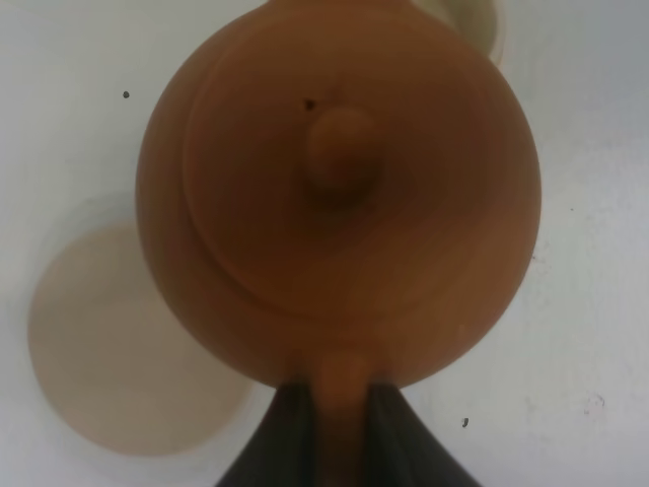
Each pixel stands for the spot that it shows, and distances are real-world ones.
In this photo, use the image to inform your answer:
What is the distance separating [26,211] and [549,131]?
0.223m

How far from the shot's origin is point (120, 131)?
0.260m

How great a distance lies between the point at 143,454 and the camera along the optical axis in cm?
29.4

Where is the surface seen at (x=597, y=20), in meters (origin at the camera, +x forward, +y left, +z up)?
(0.244, -0.108, 0.086)

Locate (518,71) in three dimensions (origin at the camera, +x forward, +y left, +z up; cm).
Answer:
(24.8, -7.8, 6.8)

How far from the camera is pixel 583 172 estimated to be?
0.251 meters

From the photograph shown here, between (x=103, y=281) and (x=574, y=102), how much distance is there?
0.214m

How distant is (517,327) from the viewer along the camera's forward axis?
261 mm

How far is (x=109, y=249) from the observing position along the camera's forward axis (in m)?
0.275

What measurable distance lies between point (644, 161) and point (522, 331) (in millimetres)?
83

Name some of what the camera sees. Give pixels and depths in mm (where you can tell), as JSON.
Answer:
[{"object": "cup", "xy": [472, 15], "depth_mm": 249}, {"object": "teapot", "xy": [340, 194]}, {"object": "cream coaster", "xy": [123, 346], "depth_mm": 284}]

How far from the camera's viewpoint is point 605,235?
0.254 metres

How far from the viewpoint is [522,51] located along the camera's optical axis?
0.811 feet

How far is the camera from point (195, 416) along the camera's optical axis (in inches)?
11.37

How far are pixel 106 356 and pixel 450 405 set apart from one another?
157mm
